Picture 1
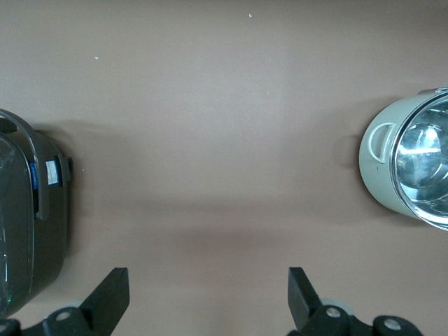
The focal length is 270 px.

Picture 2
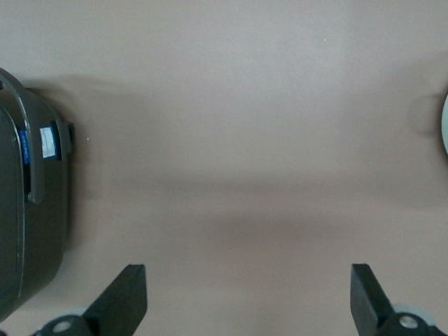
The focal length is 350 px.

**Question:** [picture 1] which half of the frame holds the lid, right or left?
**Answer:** left

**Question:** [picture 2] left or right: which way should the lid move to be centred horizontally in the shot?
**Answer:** right

